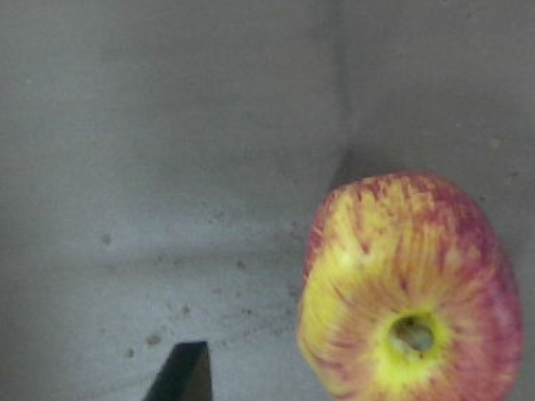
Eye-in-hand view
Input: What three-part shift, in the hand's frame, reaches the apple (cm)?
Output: 0.2 to the right, then 0.2 up, then 1.0 forward
